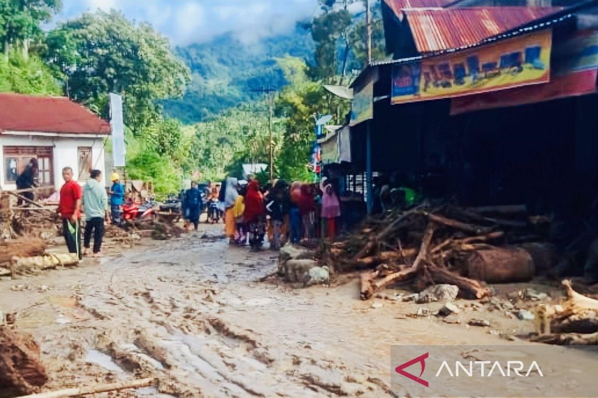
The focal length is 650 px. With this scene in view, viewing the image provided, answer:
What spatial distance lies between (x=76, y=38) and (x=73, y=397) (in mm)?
35547

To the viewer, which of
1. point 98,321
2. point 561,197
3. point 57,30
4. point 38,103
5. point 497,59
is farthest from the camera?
point 57,30

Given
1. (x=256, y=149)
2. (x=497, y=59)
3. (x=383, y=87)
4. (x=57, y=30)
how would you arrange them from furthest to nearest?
(x=256, y=149)
(x=57, y=30)
(x=383, y=87)
(x=497, y=59)

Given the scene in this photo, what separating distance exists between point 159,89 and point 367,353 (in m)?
34.9

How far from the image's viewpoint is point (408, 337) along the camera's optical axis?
6848 mm

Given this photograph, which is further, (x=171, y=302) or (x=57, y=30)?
(x=57, y=30)

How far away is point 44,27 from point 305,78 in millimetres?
21315

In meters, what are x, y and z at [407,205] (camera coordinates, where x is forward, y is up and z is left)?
(11.99, -0.12, -2.00)

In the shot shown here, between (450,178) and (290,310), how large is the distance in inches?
283

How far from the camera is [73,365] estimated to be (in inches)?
247

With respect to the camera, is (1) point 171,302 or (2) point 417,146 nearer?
(1) point 171,302

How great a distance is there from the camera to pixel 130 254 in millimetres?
15039

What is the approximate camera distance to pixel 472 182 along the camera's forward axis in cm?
1370

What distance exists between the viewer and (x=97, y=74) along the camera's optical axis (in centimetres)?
3697

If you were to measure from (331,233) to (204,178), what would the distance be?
125ft

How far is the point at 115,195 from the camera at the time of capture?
19016 mm

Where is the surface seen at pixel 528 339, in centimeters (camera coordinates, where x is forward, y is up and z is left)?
(661, -142, -232)

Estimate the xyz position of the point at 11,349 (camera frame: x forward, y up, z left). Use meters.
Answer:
(5.16, -1.19, 2.27)

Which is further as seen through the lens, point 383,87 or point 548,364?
point 383,87

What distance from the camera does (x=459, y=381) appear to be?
17.6 feet

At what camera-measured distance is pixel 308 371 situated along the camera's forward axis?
18.9 ft

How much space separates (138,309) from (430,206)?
4.92 m

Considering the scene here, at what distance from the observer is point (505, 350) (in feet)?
20.3
